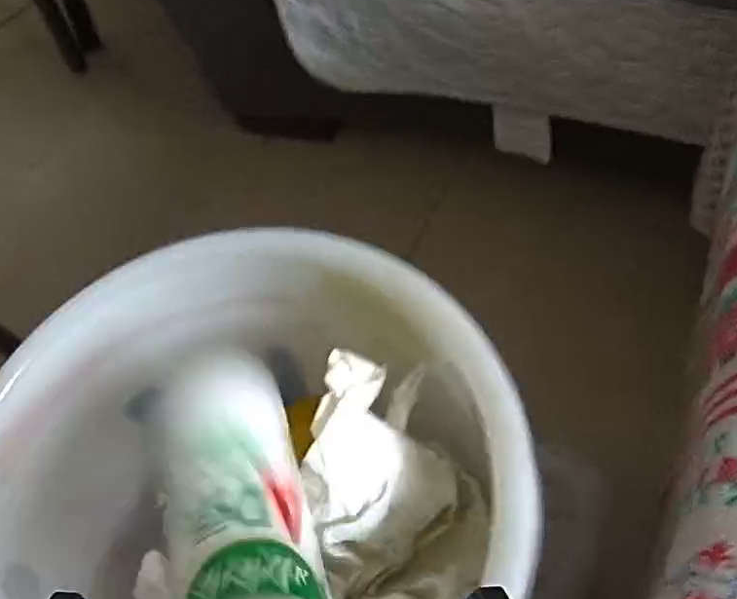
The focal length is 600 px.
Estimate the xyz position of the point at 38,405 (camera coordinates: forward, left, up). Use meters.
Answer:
(0.225, 0.123, -0.038)

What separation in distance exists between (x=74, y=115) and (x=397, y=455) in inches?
36.65

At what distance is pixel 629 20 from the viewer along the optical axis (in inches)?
16.02

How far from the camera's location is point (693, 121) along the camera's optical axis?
439 mm

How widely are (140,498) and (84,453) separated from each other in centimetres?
3.8

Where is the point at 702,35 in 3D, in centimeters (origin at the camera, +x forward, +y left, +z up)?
(38.3, -22.7, 18.1)

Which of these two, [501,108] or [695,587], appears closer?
[695,587]

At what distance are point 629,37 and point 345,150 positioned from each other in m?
0.375

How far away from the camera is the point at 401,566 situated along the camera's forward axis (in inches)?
7.60

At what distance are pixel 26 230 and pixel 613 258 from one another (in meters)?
0.702

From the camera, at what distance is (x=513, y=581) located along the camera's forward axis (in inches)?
5.91

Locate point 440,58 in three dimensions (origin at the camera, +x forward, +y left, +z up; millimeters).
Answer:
(507, -61, 192)

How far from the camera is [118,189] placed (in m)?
0.788

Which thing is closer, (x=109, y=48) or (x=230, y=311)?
(x=230, y=311)

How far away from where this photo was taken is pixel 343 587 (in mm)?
191

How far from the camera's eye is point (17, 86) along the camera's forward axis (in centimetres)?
106.6

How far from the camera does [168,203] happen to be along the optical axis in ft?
2.452

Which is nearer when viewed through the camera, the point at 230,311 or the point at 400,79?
the point at 230,311

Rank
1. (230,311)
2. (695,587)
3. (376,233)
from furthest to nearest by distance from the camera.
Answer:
(376,233) → (230,311) → (695,587)

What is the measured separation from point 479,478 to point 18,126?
103.9 centimetres

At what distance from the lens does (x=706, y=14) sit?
370mm

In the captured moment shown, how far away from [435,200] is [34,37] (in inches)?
39.95

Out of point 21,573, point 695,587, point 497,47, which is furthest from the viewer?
point 497,47
